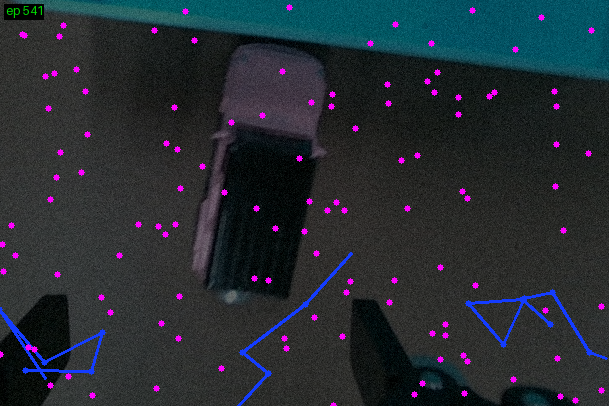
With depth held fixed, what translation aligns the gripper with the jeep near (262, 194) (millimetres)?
19 mm to the right and 21 mm up.
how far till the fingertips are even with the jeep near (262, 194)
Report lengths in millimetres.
74 mm.
